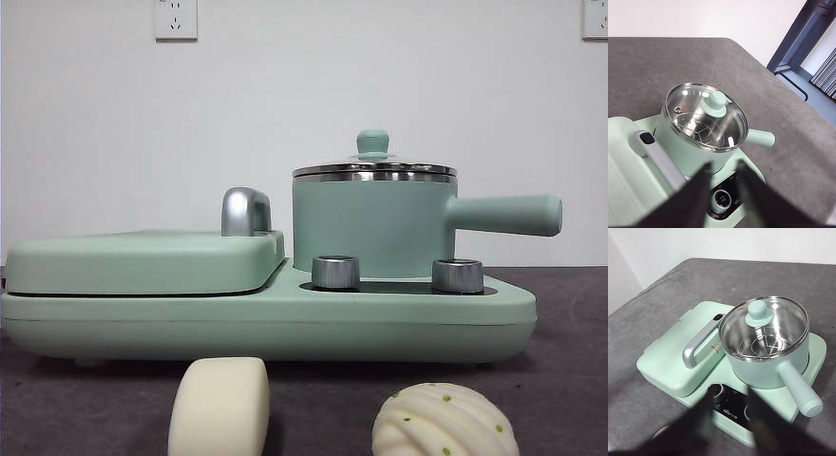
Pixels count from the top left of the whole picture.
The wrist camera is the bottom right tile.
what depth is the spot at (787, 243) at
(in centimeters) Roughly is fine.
Approximately 75 cm

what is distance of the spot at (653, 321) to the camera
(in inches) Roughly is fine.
Approximately 30 in

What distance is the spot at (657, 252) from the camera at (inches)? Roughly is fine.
Approximately 49 in

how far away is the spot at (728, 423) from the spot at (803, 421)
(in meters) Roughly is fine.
Approximately 0.14 m

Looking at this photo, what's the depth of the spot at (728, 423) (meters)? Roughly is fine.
Approximately 0.36 m

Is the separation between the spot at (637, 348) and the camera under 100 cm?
Yes

